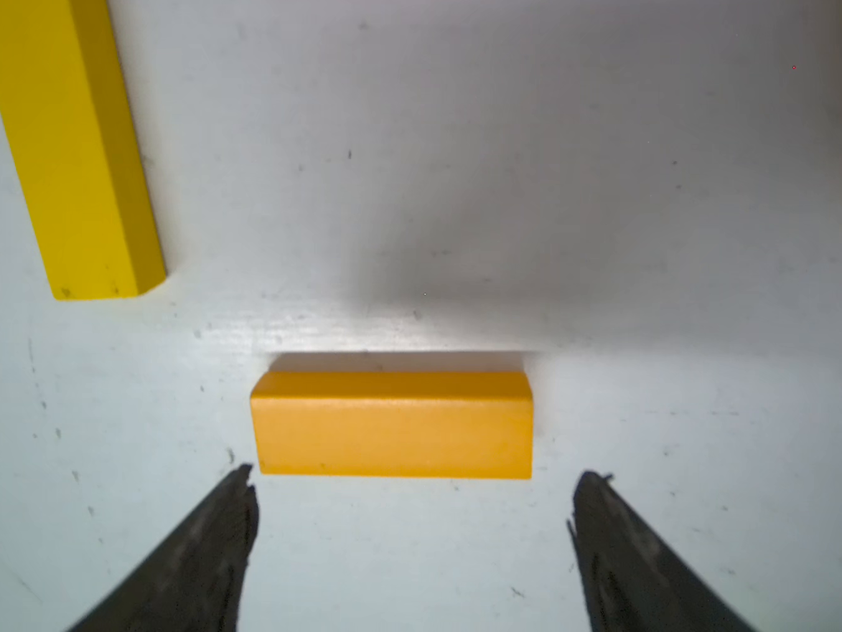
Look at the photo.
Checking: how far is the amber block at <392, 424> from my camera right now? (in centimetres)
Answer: 13.0
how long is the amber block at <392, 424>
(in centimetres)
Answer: 8.7
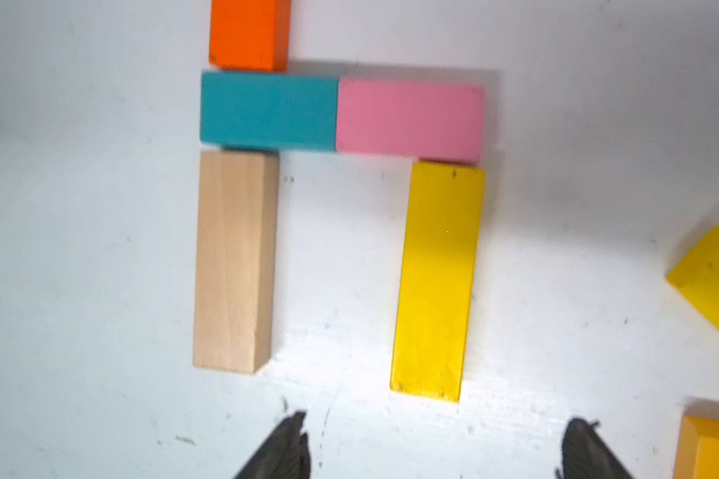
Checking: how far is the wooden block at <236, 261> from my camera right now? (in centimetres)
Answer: 18.6
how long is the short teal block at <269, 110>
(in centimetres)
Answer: 5.7
